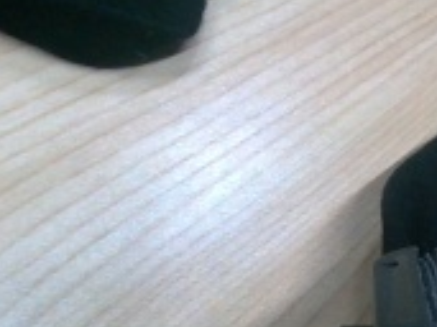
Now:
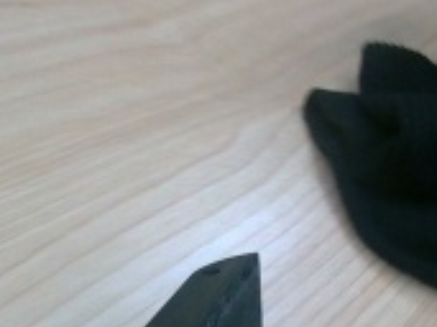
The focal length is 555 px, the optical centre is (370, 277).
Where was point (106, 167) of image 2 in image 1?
out of view
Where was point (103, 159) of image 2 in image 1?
out of view
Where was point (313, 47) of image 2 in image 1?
out of view
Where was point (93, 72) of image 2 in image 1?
out of view
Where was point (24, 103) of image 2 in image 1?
out of view
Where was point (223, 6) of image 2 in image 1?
out of view
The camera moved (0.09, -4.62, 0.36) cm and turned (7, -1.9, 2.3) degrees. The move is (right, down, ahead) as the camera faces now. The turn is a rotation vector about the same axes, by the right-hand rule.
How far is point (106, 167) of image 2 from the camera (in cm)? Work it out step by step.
Same point in image 1: out of view, so can't triangulate
Estimated depth ≈ 16.8 cm
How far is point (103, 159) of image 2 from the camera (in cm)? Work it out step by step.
Same point in image 1: out of view, so can't triangulate
Estimated depth ≈ 17.0 cm
